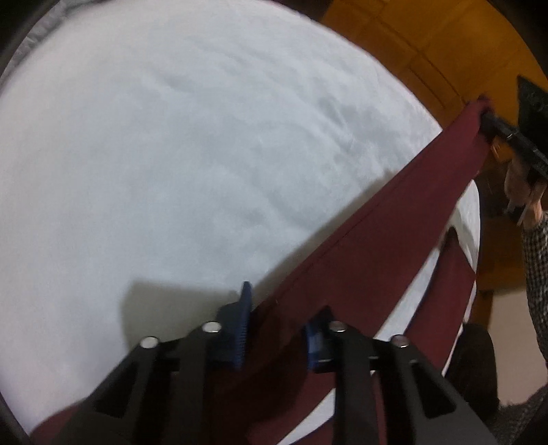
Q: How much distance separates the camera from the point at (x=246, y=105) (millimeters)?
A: 202
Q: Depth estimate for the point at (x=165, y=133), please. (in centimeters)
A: 16.8
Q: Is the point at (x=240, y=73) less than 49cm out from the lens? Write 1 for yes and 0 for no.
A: 1
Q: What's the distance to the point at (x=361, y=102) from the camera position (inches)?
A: 10.5
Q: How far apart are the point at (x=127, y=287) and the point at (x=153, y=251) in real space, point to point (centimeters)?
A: 3.5
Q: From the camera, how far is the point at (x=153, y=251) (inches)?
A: 5.5
